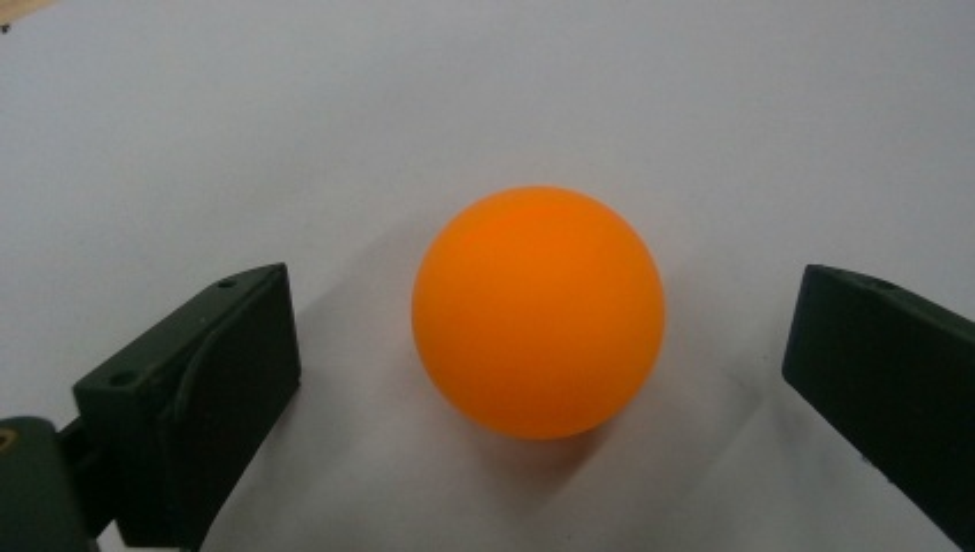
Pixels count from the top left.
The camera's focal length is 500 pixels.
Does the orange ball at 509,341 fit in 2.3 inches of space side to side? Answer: yes
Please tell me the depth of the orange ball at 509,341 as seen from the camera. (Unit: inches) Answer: 3 inches or so.
